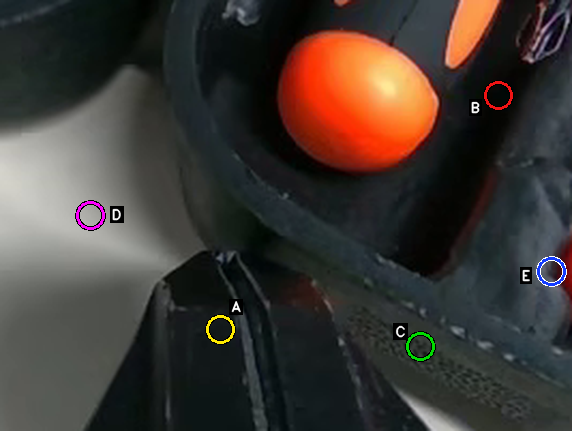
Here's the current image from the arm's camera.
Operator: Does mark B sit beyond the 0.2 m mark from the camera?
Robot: no
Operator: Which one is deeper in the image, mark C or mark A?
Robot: mark C
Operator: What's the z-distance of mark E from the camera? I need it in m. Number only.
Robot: 0.101
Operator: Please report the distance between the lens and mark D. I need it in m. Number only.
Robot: 0.114
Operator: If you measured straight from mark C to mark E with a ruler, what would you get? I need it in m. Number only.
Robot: 0.017
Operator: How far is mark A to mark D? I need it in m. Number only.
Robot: 0.046
